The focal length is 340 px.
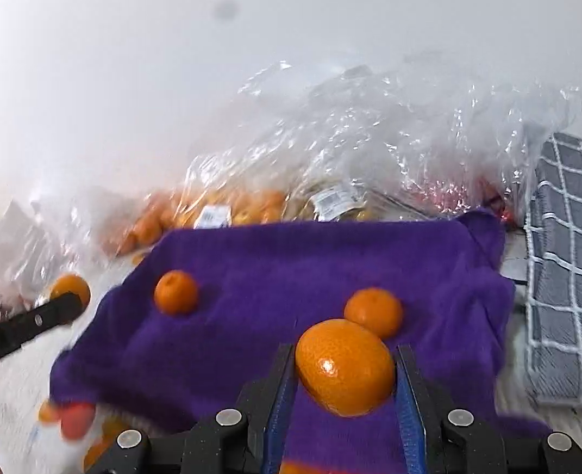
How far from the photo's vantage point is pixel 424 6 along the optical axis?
0.342m

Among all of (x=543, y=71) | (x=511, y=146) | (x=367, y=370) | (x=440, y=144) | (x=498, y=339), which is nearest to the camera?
(x=367, y=370)

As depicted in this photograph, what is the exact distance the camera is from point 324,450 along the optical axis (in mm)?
154

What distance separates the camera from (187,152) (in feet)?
1.662

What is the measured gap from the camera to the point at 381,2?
35.3 cm

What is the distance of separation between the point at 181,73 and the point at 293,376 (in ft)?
1.593

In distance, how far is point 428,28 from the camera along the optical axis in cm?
35.6

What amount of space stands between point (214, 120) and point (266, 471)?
43.9 centimetres

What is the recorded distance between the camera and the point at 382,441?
138mm

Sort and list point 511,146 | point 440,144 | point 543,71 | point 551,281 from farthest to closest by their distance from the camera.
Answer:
1. point 543,71
2. point 440,144
3. point 511,146
4. point 551,281

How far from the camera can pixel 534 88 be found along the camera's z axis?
10.78 inches

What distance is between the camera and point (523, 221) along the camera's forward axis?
0.855ft

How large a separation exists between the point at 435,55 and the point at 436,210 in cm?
15.7

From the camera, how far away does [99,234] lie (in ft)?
1.380

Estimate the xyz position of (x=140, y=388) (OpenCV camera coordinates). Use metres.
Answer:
(-0.109, 0.100, 0.200)

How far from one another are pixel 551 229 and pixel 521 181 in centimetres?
5.6

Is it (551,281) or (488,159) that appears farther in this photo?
(488,159)

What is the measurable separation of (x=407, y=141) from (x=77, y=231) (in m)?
0.457

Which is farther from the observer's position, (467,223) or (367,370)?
(467,223)

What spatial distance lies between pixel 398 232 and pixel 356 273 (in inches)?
2.16

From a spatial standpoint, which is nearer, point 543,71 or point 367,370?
point 367,370

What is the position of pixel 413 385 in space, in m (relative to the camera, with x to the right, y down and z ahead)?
(0.035, 0.043, 0.086)

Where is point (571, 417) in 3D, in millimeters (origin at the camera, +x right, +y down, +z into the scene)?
(171, 110, 130)
